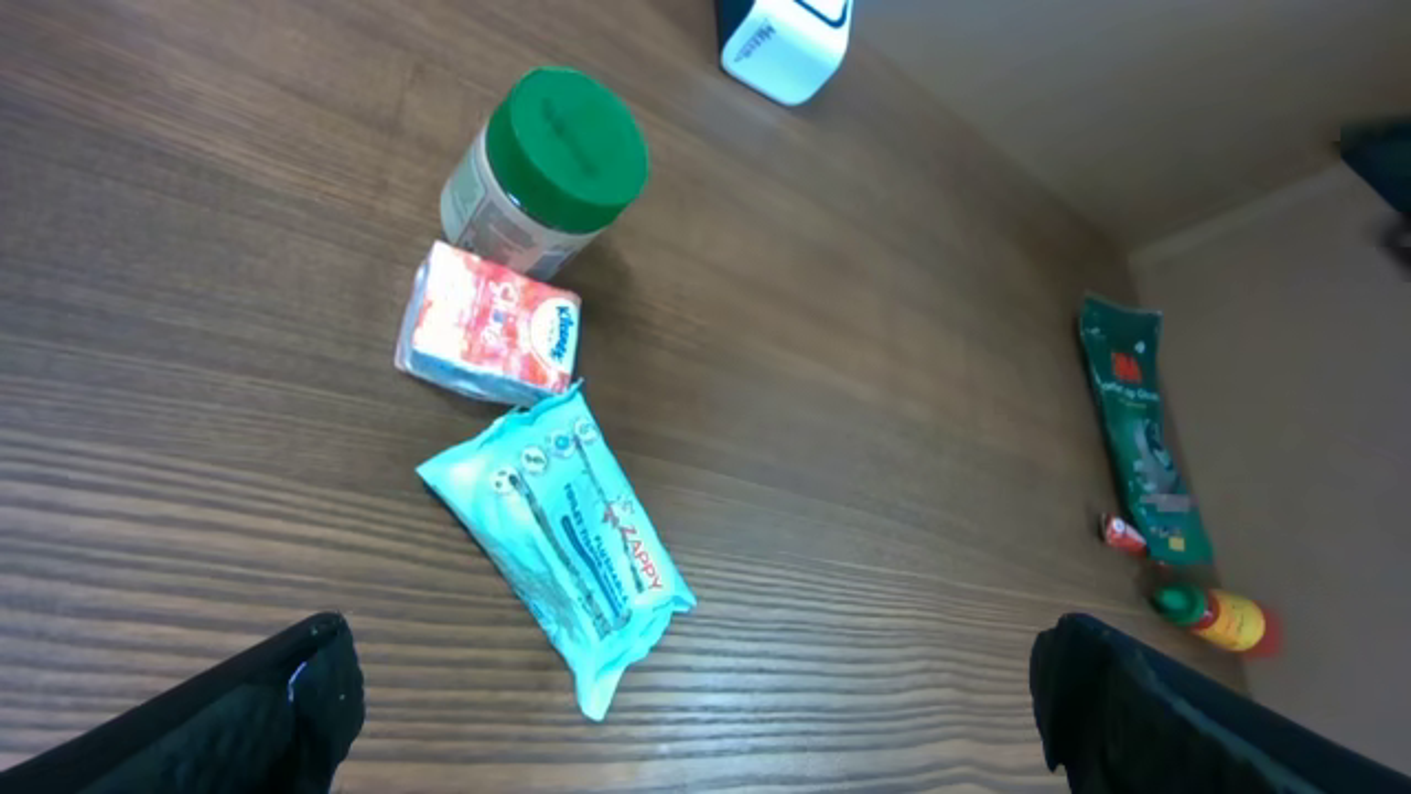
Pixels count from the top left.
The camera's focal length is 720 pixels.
Prompt: Assess: is the red-and-white packet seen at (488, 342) too wide for a finger spread of 4 centimeters?
Response: yes

Prompt: Going by the picture alone, is the teal wipes pack up or down from the red-and-white packet? One word.
Response: down

Prompt: To be horizontally centred in the wrist-camera photo, does the red-and-white packet need to move right or left?
Response: right

